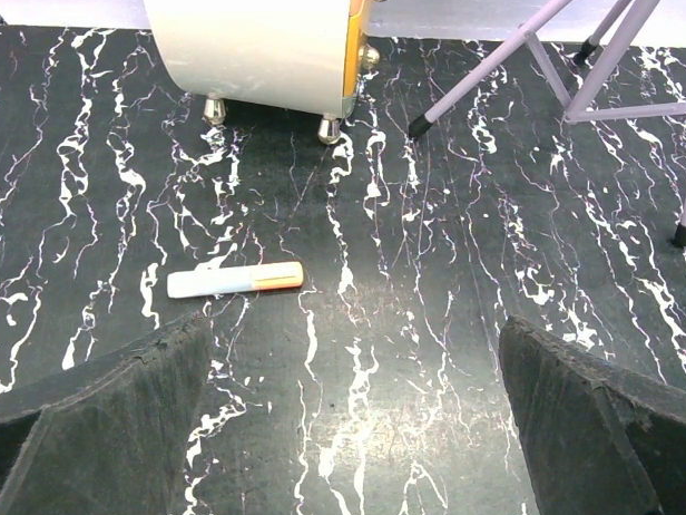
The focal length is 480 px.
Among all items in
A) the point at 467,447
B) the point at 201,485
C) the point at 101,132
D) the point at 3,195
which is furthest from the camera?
the point at 101,132

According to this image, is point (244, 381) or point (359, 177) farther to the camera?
point (359, 177)

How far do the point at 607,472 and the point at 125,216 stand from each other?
46.9 centimetres

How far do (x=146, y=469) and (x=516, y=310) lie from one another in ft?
1.32

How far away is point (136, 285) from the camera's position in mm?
434

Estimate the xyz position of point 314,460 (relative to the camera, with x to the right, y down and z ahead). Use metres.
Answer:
(-0.022, 0.159, 0.373)

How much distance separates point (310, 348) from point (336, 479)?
108 millimetres

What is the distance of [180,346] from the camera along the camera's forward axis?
0.411 feet

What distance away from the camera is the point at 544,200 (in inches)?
20.48

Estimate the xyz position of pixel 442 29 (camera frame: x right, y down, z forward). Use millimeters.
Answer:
(134, -306, 645)

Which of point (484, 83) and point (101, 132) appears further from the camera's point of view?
point (484, 83)

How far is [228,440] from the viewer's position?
0.38m

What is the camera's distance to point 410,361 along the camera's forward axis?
0.42 metres

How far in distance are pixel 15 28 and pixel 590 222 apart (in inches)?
27.57

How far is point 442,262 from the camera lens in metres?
0.47

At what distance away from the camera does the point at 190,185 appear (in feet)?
1.61

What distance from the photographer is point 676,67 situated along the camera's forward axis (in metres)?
0.66

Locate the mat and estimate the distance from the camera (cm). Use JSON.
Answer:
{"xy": [355, 361], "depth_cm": 41.5}
